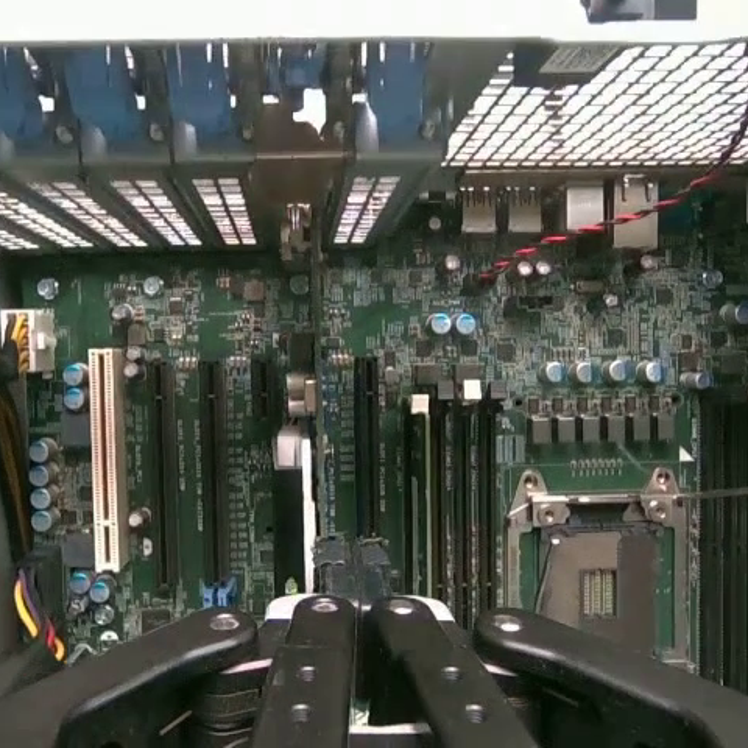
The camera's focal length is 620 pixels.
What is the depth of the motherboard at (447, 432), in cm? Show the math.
Actual span ≈ 27.4 cm
Opposite edges: (30, 432), (698, 432)
Apparent span = 698 - 30 = 668 px
Depth = focal length · actual span / apparent span = 620 · 27.4 / 668 = 25.4 cm
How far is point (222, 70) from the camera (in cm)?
12.7
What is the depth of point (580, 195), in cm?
22.2
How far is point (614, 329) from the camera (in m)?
0.251
